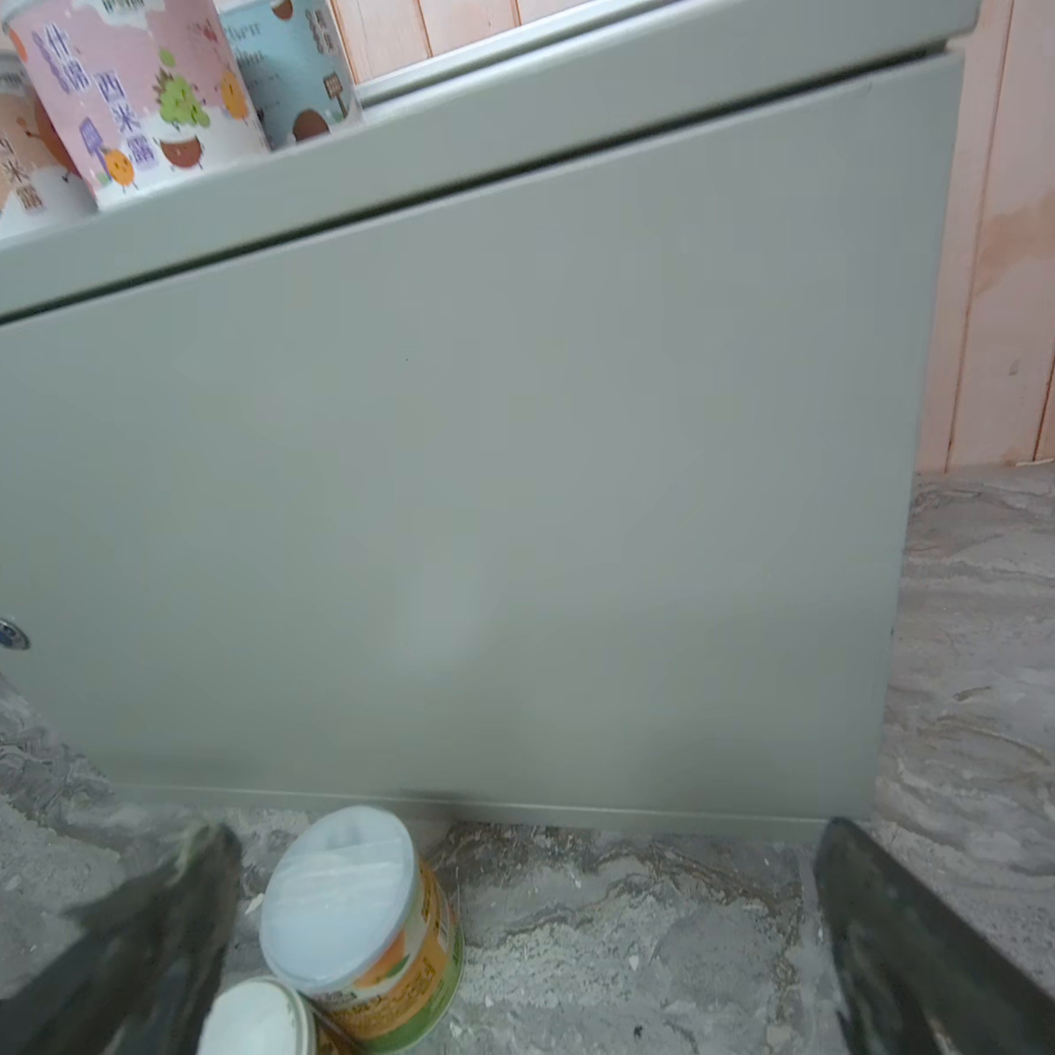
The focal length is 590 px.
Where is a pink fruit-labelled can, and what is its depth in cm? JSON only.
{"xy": [134, 71], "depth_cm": 20.8}
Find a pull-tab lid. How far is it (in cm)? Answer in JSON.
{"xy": [338, 891], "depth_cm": 27.3}
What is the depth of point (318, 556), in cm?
27.2
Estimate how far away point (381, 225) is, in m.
0.184
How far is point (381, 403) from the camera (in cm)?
22.0
